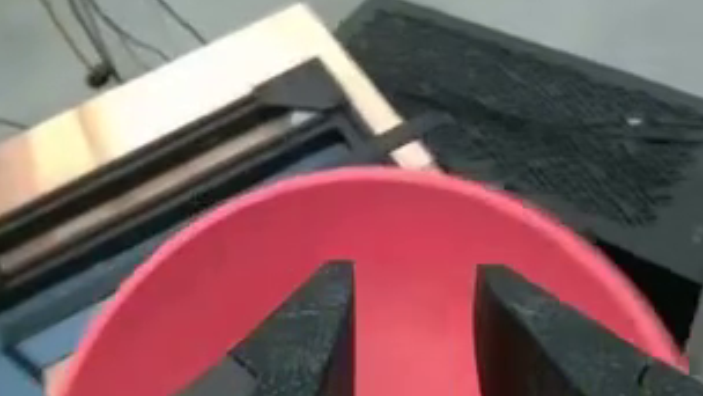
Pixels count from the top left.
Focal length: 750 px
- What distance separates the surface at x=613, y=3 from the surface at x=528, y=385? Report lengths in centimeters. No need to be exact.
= 193
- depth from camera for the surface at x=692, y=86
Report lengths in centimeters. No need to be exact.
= 163
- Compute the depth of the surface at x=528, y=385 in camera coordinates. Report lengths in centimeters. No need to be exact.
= 8
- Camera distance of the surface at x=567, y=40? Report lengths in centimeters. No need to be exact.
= 179
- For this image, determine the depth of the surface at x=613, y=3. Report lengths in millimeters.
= 1839
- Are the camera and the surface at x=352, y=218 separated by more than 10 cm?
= Yes.
